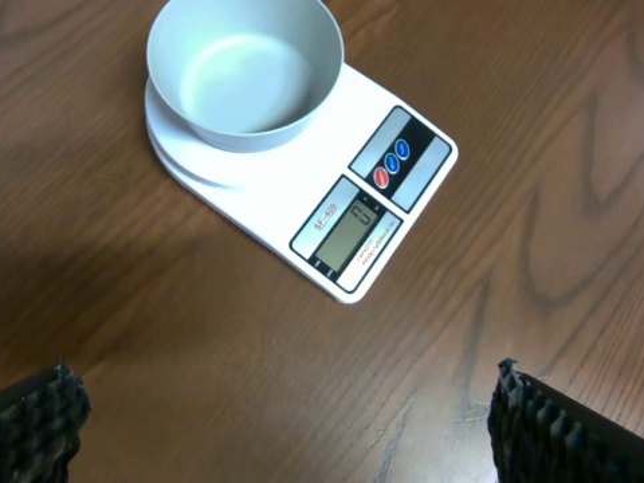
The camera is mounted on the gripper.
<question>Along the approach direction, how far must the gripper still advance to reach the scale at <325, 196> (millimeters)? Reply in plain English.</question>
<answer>Only counting the approach direction, the scale at <325, 196> is forward of the fingertip plane by 220 mm.</answer>
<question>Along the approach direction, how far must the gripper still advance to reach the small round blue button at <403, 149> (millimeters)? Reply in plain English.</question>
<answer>Only counting the approach direction, the small round blue button at <403, 149> is forward of the fingertip plane by 251 mm.</answer>
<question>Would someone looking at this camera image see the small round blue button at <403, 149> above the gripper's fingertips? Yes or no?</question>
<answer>Yes.</answer>
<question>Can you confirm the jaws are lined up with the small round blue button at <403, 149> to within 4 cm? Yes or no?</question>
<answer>no</answer>
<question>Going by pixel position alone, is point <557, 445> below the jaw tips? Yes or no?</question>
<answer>Yes.</answer>
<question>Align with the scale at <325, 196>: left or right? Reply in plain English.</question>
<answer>The scale at <325, 196> is positioned to the gripper's right.</answer>
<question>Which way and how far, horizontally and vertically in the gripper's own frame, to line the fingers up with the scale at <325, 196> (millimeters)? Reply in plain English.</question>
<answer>In the gripper's own frame, pointing the fingers straight at the scale at <325, 196> calls for a shift of 24 mm to the right and 35 mm down.</answer>
